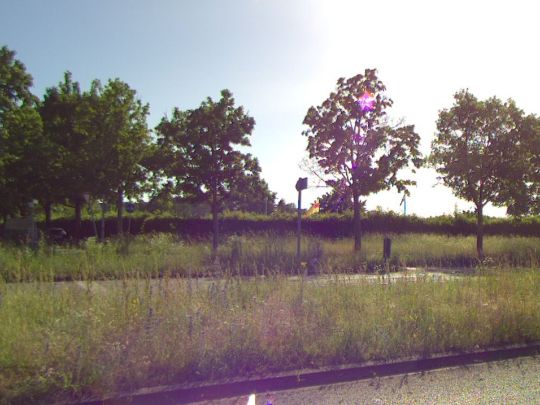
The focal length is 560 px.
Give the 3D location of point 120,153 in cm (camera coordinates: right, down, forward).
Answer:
(-912, -290, 3570)

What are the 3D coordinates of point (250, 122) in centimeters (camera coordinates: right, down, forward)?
(-108, -451, 3356)

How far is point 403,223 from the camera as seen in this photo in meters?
48.1

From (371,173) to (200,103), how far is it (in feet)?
35.5

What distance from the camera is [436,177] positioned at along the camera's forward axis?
124 feet

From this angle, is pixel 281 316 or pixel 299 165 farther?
pixel 299 165

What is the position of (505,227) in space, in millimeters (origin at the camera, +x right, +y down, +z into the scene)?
(21458, 2178, 48690)

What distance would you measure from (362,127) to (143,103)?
17.3m

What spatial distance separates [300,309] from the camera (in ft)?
24.0

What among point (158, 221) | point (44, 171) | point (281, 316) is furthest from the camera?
point (44, 171)

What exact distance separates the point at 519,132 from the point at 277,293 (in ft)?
101

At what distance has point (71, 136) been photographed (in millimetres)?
44087

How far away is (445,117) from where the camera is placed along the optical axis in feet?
124

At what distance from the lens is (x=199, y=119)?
31653 mm

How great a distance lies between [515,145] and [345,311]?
3058cm

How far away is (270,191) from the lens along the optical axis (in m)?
34.9

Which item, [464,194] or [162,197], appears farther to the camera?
[162,197]

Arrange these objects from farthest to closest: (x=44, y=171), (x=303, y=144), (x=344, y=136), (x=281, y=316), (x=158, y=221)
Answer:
(x=44, y=171)
(x=158, y=221)
(x=303, y=144)
(x=344, y=136)
(x=281, y=316)

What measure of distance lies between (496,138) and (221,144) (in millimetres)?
16794

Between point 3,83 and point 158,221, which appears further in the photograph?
point 158,221

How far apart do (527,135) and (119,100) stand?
1074 inches

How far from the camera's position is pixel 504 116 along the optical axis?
35453mm

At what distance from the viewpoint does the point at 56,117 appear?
5289cm
